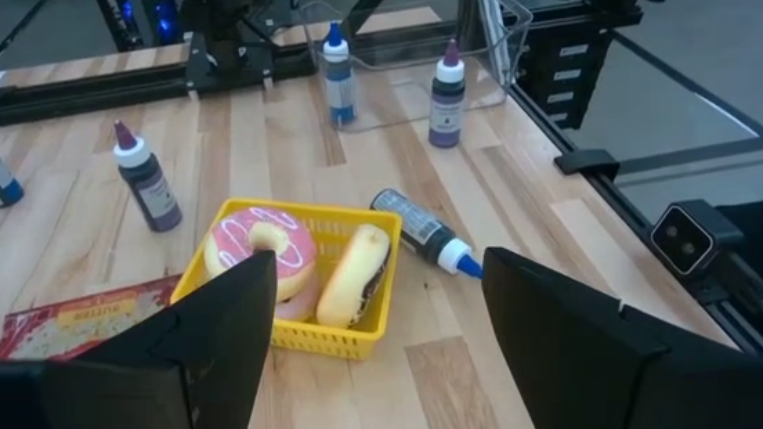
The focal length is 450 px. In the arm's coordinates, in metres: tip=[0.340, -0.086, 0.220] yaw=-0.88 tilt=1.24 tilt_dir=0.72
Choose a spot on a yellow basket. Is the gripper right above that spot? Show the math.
Yellow basket: pixel (313, 331)
Spot straight below the gripper: below the image
Offset right in the image: about -0.048 m
Offset up in the image: about 0.098 m
Image right, in the arm's axes = (cos(yaw), sin(yaw)) = (cos(-0.88), sin(-0.88)) = (0.637, -0.771)
Image up, in the arm's axes = (-sin(yaw), cos(yaw)) = (0.771, 0.637)
Move = offset right * image right + offset up * image up = -0.048 * (0.637, -0.771) + 0.098 * (0.771, 0.637) = (0.045, 0.099) m
New position = tip + move = (0.340, -0.086) + (0.045, 0.099) = (0.385, 0.013) m
Length of the move = sqrt(0.045^2 + 0.099^2) = 0.109 m
Lined up (within 0.02 m)? 0.109 >= 0.02, so no
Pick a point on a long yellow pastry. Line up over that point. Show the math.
Long yellow pastry: pixel (355, 276)
Spot straight below the gripper: below the image
Offset right in the image: about -0.017 m
Offset up in the image: about 0.123 m
Image right, in the arm's axes = (cos(yaw), sin(yaw)) = (cos(-0.88), sin(-0.88)) = (0.637, -0.771)
Image up, in the arm's axes = (-sin(yaw), cos(yaw)) = (0.771, 0.637)
Move = offset right * image right + offset up * image up = -0.017 * (0.637, -0.771) + 0.123 * (0.771, 0.637) = (0.084, 0.091) m
New position = tip + move = (0.340, -0.086) + (0.084, 0.091) = (0.424, 0.005) m
Length of the move = sqrt(0.084^2 + 0.091^2) = 0.124 m
Lined up to begin with (within 0.02 m)? 0.124 >= 0.02, so no
